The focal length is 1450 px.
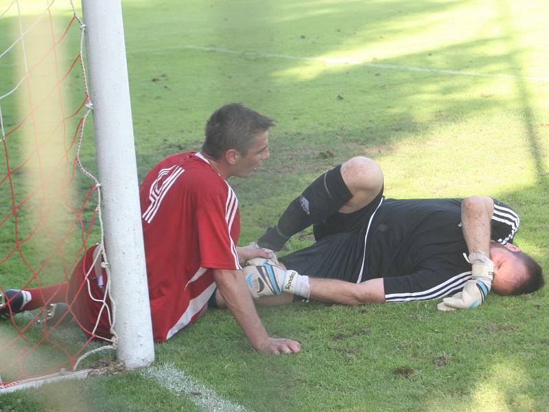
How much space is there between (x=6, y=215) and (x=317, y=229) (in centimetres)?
352

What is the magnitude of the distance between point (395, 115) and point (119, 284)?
33.9 ft

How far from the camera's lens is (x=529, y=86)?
57.5 ft

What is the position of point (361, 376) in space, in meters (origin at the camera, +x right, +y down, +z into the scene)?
(0.35, 0.68, 5.81)

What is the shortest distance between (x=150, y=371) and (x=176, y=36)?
24.8 metres

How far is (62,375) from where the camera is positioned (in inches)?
239

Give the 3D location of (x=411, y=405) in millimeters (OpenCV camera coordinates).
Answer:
(502, 731, 5324)

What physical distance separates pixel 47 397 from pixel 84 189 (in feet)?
20.4

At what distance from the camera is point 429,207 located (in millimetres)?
7770

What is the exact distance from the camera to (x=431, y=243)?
746 cm

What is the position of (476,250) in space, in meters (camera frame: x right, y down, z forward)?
(0.99, 0.22, 7.13)

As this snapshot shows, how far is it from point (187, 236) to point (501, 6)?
2608cm

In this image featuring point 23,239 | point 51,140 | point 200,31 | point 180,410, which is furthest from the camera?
point 200,31

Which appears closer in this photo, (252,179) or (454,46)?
(252,179)

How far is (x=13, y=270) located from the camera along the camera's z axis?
886cm

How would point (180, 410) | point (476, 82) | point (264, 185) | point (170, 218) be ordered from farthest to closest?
point (476, 82) → point (264, 185) → point (170, 218) → point (180, 410)

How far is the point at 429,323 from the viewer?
673 cm

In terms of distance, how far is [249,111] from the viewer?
6.80 m

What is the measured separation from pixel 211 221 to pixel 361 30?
2309cm

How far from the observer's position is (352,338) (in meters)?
6.55

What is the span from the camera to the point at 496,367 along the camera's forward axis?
19.1 feet

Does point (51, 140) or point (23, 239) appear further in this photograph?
point (51, 140)

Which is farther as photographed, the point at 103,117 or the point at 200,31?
the point at 200,31
